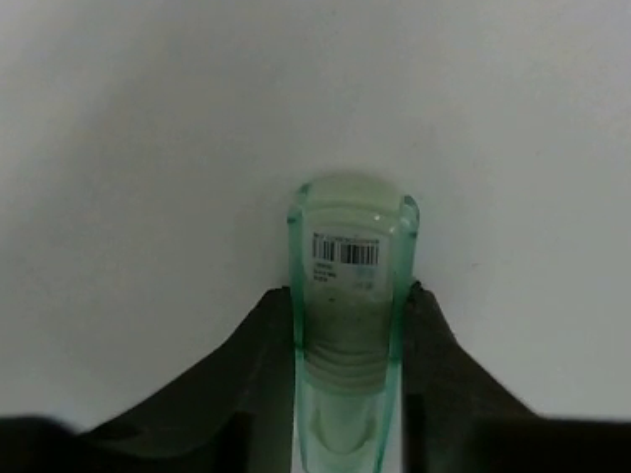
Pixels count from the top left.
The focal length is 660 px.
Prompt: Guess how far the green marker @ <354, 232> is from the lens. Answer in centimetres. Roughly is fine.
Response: 13 centimeters

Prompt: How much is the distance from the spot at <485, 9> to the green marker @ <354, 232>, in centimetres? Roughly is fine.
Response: 5 centimeters

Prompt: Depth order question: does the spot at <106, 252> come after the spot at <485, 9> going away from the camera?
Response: yes

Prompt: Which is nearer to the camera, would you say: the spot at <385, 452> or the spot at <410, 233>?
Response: the spot at <410, 233>

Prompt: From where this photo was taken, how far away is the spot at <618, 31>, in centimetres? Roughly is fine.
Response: 12 centimeters

